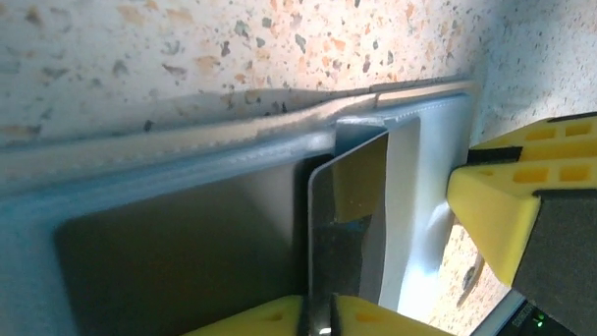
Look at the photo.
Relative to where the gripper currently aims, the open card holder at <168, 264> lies 0.03 metres left and 0.03 metres up.
